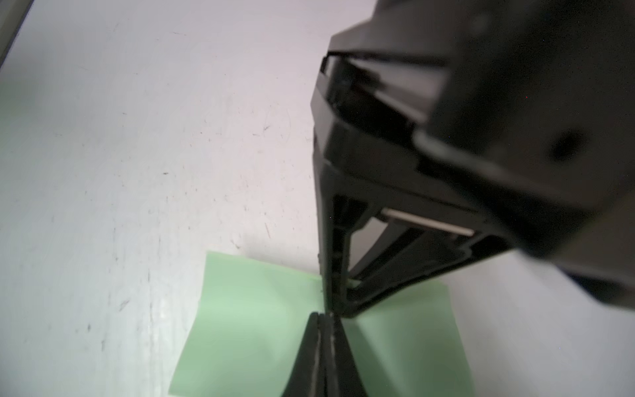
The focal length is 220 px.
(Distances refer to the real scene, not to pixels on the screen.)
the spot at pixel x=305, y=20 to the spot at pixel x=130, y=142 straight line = 0.227 meters.
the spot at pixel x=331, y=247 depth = 0.071 meters.
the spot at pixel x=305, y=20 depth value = 0.263 meters.
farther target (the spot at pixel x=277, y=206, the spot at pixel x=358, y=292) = The spot at pixel x=277, y=206.
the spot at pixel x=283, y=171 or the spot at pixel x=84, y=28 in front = The spot at pixel x=283, y=171.
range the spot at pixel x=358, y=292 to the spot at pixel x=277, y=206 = 0.066 meters.
